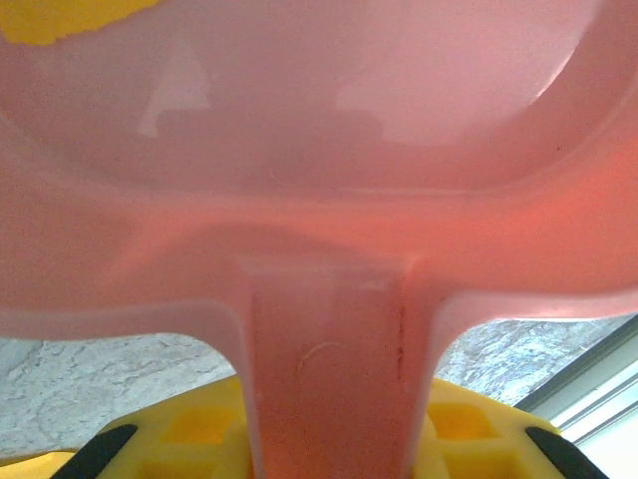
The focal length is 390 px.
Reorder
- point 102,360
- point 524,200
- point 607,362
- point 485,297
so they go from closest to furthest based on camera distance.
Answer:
point 485,297 < point 524,200 < point 102,360 < point 607,362

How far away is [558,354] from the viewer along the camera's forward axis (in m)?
0.16

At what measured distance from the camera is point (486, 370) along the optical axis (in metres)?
0.16

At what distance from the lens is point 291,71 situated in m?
0.07

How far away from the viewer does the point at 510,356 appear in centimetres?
15.8

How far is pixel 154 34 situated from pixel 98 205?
0.104ft

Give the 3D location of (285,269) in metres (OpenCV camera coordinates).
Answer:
(-0.005, 0.004, 0.053)

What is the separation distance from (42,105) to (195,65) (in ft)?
0.10

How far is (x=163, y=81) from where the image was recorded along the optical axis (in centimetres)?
7.2

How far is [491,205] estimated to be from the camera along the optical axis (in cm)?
7.2

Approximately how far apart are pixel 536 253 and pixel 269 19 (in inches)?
2.35

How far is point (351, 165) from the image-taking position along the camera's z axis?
3.00 inches

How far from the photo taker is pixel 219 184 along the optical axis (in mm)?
75

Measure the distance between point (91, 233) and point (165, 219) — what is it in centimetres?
1.2

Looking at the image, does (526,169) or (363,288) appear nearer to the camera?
(363,288)

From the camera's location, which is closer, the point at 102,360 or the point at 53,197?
the point at 53,197

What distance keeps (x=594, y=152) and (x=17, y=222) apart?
9.9 centimetres

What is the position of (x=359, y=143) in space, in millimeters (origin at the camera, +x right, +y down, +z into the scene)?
(7, -19, 76)

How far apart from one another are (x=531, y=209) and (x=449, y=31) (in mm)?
36

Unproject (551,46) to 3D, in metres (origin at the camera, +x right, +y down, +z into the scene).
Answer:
(0.043, -0.037, 0.073)

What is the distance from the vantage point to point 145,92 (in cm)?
7.2

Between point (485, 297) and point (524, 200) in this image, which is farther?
point (524, 200)

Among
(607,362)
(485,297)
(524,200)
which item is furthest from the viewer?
(607,362)
